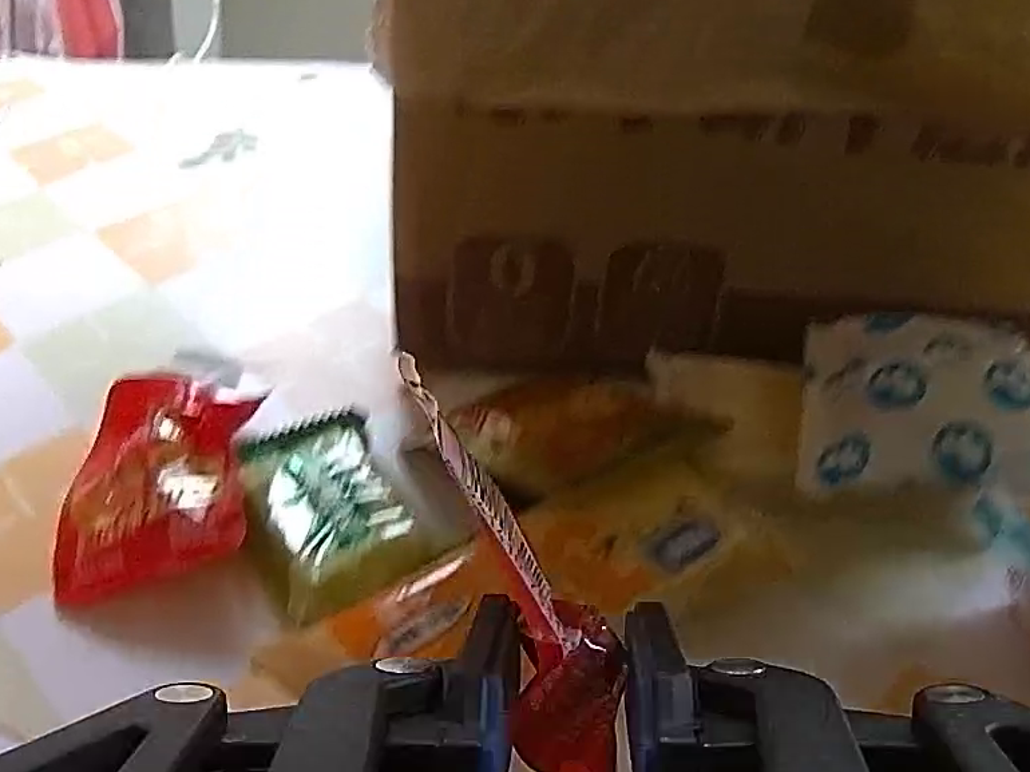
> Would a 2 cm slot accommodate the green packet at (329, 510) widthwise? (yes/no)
no
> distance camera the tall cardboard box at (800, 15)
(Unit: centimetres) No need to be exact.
24 cm
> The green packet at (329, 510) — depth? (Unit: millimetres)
247 mm
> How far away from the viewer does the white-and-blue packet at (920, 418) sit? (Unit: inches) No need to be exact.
10 in
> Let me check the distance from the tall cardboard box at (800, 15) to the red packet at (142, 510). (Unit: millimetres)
214 mm
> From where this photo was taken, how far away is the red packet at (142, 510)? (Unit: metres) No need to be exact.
0.24 m
